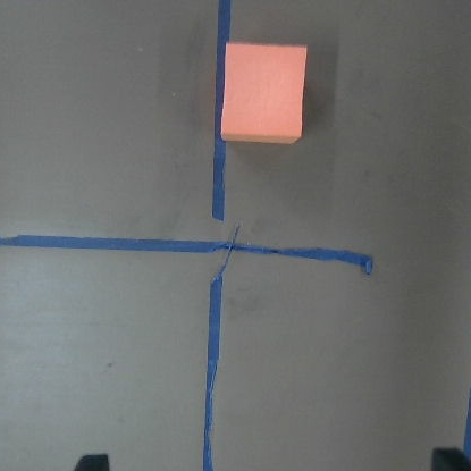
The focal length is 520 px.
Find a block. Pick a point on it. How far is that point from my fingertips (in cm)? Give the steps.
Where the fingertips would meet: pixel (268, 466), depth: about 16.0 cm
Block: pixel (265, 73), depth: about 38.1 cm
Forward = object depth - fingertip depth = 38.1 - 16.0 = 22.1 cm
Right of the fingertips: about 1.3 cm
Down from the fingertips: about -20.2 cm
Straight-line distance = sqrt(forward^2 + right^2 + down^2) = sqrt(22.1^2 + 1.3^2 + (-20.2)^2) = 30.0 cm
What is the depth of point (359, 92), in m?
0.44
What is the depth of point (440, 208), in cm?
45.2
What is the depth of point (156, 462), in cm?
49.1
